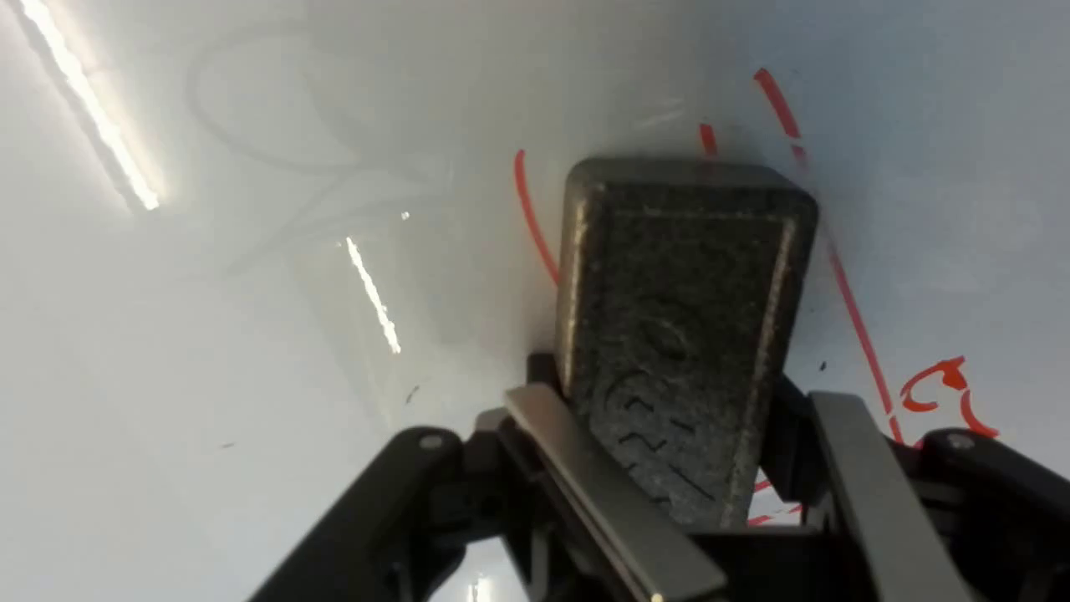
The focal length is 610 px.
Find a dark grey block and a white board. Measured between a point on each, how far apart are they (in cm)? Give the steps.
Dark grey block: at (685, 276), depth ≈ 13.2 cm
White board: at (250, 352), depth ≈ 15.6 cm
Difference across the image ≈ 10.7 cm
Depth difference = 15.6 - 13.2 = 2.4 cm
Total distance = √(difference across the image² + depth difference²) = √(10.7² + 2.4²) = 11.0 cm
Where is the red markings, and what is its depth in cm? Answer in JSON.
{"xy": [864, 338], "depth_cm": 17.3}
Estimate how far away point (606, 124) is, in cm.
14.3
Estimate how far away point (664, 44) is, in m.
0.137
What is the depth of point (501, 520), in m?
0.116
